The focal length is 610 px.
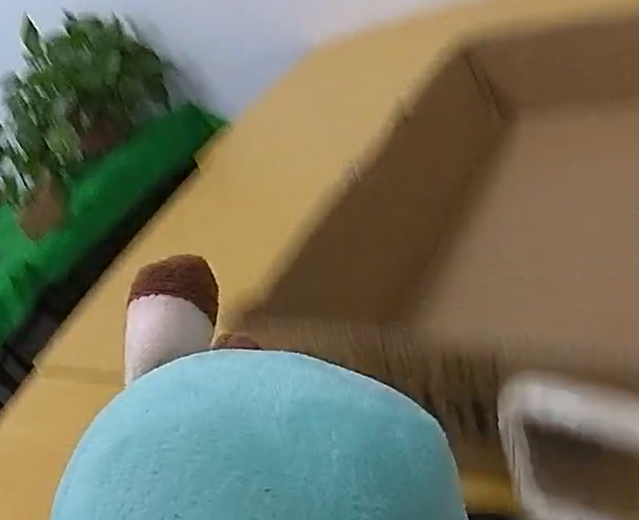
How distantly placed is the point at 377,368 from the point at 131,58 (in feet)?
3.85

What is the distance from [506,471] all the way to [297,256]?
15.4 cm

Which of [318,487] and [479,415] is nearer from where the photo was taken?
[318,487]

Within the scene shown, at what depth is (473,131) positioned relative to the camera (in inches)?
17.48

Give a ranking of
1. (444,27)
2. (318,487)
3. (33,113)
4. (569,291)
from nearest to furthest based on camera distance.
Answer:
1. (318,487)
2. (569,291)
3. (444,27)
4. (33,113)

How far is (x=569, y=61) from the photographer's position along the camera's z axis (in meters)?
0.43

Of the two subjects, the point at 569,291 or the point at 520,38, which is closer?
the point at 569,291

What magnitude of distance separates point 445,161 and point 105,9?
3.632ft

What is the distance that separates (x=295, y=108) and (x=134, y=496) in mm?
782

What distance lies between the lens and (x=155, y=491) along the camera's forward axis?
90 mm

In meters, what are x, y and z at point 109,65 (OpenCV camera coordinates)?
(-0.400, -0.409, 1.141)

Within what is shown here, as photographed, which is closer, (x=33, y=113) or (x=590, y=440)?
(x=590, y=440)

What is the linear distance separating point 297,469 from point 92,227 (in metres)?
1.12

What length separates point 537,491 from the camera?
0.20 metres

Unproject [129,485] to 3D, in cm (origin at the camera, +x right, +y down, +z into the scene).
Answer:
(-3.1, 3.6, 9.1)

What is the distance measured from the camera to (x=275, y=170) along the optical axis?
67.3cm

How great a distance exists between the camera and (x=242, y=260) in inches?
20.93

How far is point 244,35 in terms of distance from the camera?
1.16 meters

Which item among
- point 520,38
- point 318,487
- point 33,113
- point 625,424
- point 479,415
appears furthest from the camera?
point 33,113

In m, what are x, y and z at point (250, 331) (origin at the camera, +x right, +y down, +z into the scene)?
(-0.030, 0.031, 0.265)

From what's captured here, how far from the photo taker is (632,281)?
28.8 centimetres

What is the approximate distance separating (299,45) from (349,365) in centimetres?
103.0

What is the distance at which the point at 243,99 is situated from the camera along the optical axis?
1.29m
